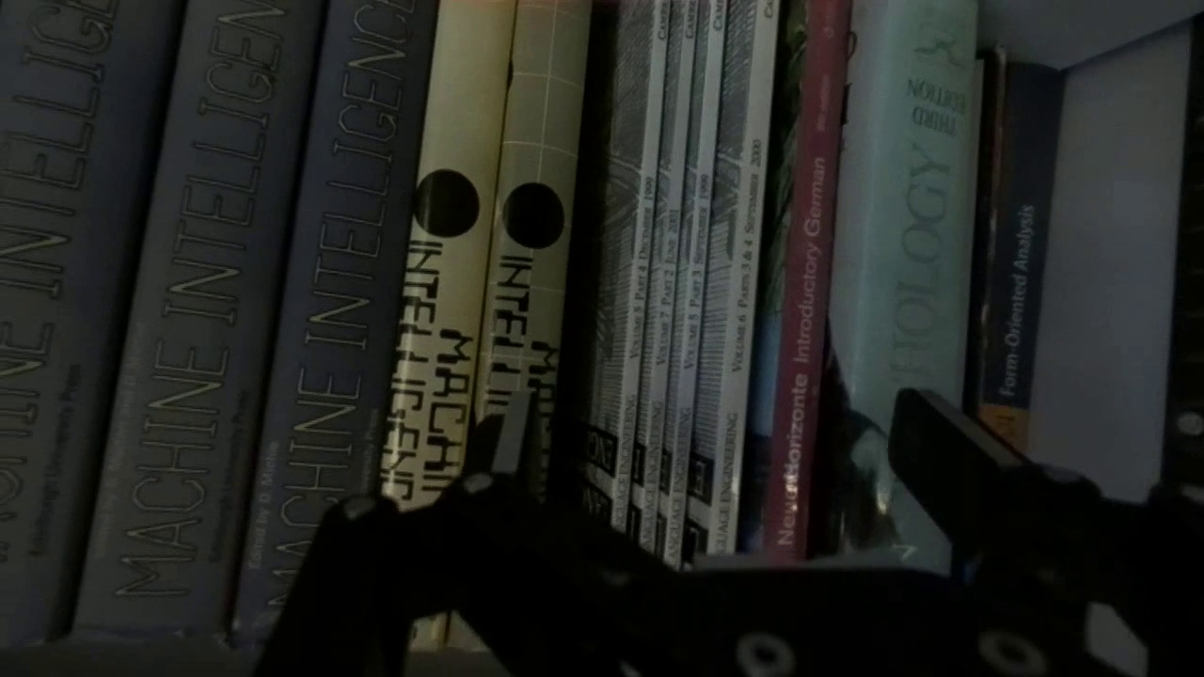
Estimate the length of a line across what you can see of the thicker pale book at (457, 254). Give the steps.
Real size: about 2.7 cm
Edge pixels: (409, 249), (487, 258)
Apparent size = sqrt((487 - 409)^2 + (258 - 249)^2) = 79 px
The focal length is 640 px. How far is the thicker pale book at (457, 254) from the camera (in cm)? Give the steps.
Depth = focal length * real size / apparent size = 640 * 2.7 / 79 = 21.9 cm
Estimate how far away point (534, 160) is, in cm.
23.0
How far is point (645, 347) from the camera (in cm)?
21.5
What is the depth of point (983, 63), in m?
0.248
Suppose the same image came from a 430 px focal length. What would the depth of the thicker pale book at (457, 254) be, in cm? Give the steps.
Depth = focal length * real size / apparent size = 430 * 2.7 / 79 = 14.7 cm
